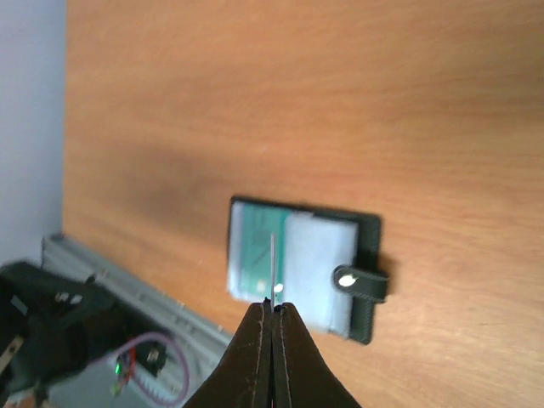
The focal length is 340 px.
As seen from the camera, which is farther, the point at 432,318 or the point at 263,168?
the point at 263,168

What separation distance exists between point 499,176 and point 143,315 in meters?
0.442

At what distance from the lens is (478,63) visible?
209 millimetres

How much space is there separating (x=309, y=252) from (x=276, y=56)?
17.8cm

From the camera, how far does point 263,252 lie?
1.020 ft

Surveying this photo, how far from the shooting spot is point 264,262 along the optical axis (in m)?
0.311

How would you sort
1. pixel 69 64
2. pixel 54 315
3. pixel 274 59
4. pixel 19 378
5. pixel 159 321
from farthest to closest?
pixel 69 64 → pixel 159 321 → pixel 19 378 → pixel 274 59 → pixel 54 315

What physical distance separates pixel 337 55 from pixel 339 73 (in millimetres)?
14

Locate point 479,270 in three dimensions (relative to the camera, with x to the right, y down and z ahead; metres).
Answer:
(0.138, 0.045, 0.217)

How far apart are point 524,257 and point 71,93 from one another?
64.3 centimetres

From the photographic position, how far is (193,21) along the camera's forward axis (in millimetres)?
367

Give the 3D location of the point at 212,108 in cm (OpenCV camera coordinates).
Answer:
(-6.1, -10.0, 35.7)

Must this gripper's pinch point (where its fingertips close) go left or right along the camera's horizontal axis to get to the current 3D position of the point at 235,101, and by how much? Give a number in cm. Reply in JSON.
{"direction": "left", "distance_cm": 3.5}

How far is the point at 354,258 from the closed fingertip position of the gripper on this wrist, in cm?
17.4

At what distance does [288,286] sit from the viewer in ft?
0.975

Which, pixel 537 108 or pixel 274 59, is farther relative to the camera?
pixel 274 59

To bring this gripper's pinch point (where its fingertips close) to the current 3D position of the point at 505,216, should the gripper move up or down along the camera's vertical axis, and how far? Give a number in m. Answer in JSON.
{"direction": "up", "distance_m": 0.025}

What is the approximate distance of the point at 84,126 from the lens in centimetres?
53.8

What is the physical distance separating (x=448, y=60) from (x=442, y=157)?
6.4 centimetres

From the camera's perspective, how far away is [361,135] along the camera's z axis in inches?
10.21

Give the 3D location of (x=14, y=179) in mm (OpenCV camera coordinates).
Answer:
(-463, -39, 599)

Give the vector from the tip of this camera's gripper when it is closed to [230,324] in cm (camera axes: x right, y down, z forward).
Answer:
(-4.3, 10.0, 26.8)

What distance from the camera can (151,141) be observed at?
42.9cm

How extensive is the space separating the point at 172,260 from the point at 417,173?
30.5 centimetres

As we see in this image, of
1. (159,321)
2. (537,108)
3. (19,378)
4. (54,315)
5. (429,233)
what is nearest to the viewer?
(537,108)

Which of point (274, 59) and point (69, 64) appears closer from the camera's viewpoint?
point (274, 59)

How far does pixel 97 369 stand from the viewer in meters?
0.563
